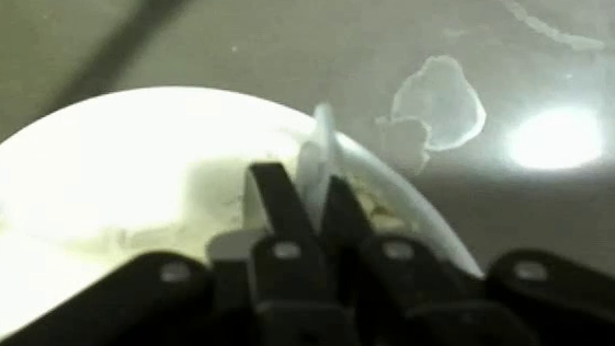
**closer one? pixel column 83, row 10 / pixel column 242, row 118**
Weighing pixel column 83, row 10 against pixel column 242, row 118 for camera distance, the nearer is pixel column 242, row 118.

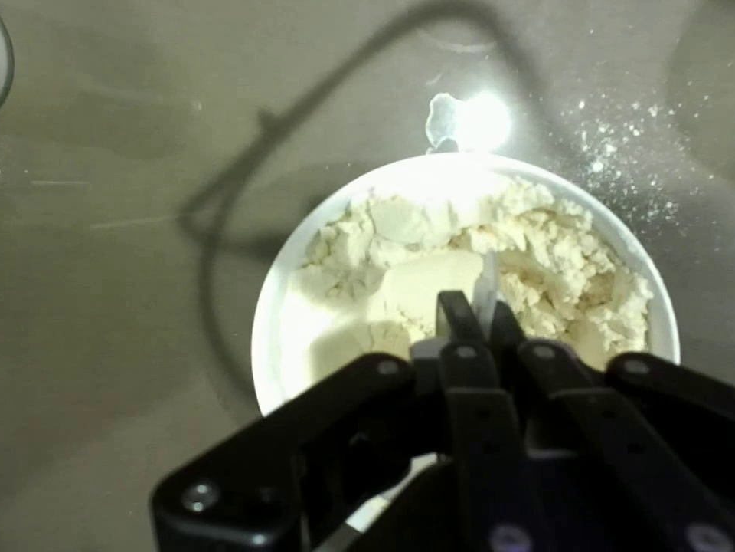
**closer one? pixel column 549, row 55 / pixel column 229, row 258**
Weighing pixel column 549, row 55 against pixel column 229, row 258 for camera distance, the nearer is pixel column 549, row 55.

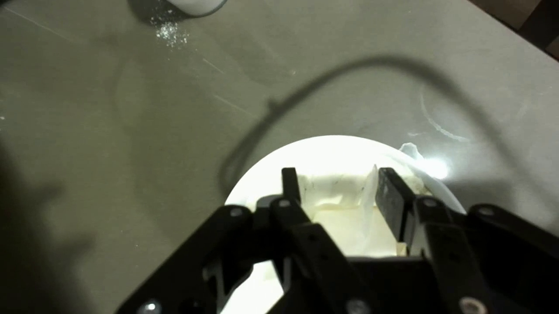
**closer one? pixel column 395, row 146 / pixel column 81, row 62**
Weighing pixel column 395, row 146 against pixel column 81, row 62 for camera distance, the nearer is pixel column 395, row 146.

